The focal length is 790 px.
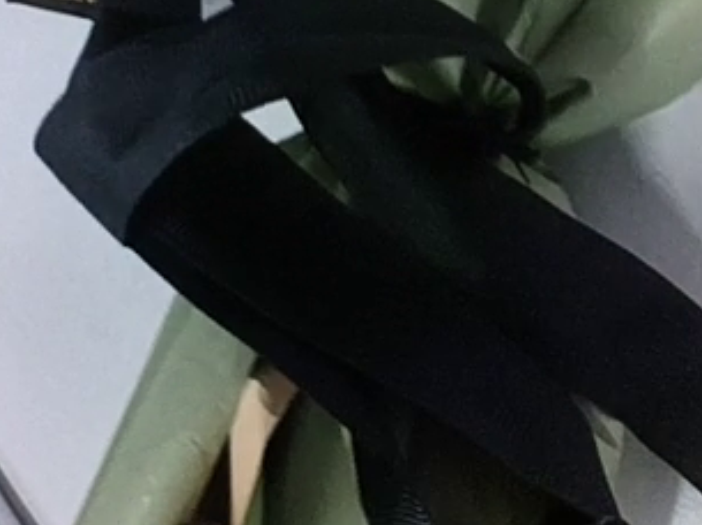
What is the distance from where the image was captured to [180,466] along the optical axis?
13.6cm

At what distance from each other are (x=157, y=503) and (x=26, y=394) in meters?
0.217

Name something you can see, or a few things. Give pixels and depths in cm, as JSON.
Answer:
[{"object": "ribbon", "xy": [367, 212], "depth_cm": 12.4}]

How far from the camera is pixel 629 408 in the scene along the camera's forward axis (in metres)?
0.124

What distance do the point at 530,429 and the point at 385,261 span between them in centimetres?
3.4

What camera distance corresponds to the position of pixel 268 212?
120 mm

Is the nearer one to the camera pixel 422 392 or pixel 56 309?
pixel 422 392

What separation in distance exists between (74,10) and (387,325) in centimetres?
24.0

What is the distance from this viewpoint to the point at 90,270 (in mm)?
284

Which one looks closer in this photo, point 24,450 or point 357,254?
point 357,254

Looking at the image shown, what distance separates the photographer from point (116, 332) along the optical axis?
27.3 cm

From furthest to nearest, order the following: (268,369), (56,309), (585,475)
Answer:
(56,309)
(268,369)
(585,475)

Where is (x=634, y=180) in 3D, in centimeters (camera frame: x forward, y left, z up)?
(15.0, -5.6, 1.5)

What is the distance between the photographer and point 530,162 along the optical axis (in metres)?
0.139

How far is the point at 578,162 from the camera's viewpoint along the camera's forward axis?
0.517 feet

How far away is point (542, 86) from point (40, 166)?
0.810 feet

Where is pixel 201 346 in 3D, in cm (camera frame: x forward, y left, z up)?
(13.9, 2.6, -1.5)

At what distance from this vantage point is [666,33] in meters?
0.124
